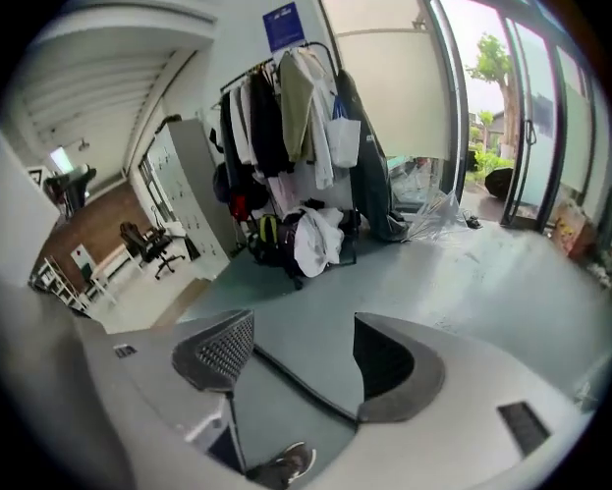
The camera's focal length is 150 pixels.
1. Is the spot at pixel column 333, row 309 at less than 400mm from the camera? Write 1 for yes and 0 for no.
0
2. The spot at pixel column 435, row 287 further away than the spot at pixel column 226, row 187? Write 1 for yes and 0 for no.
0
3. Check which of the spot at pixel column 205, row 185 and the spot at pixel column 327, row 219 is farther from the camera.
spot at pixel column 205, row 185
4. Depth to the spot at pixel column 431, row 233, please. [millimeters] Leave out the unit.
1145
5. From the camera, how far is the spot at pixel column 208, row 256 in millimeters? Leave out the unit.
2171
